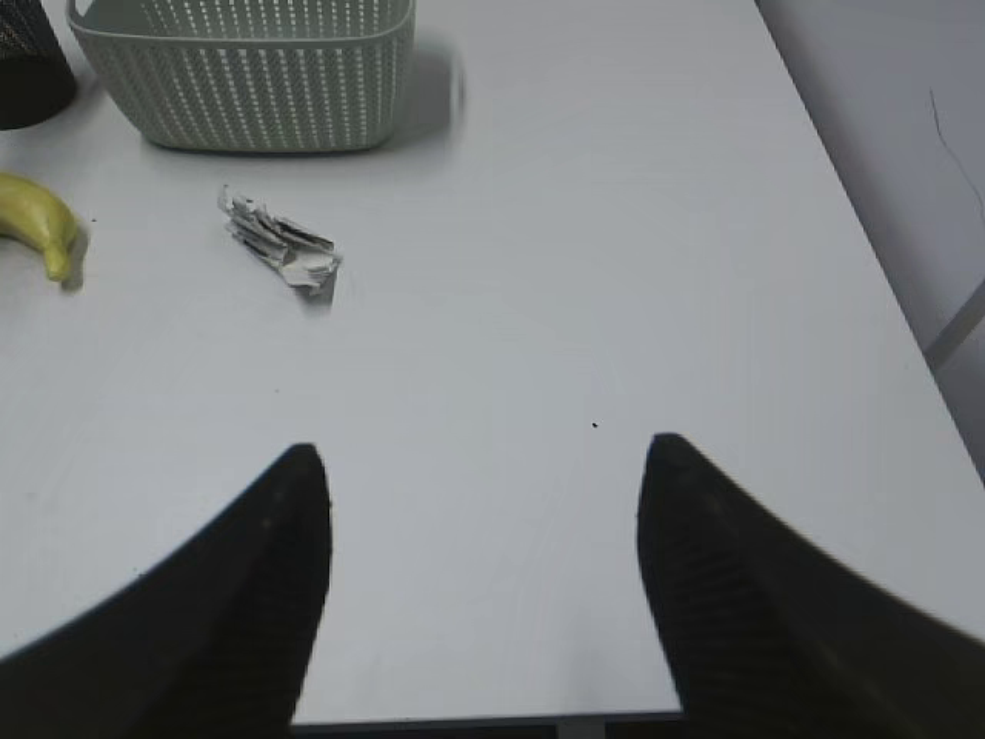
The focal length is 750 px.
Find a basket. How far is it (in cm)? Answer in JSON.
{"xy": [248, 79], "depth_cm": 44.4}
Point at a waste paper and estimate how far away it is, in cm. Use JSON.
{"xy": [280, 248], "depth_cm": 43.8}
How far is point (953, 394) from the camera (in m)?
0.413
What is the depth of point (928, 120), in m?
0.439
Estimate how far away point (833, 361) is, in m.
0.408
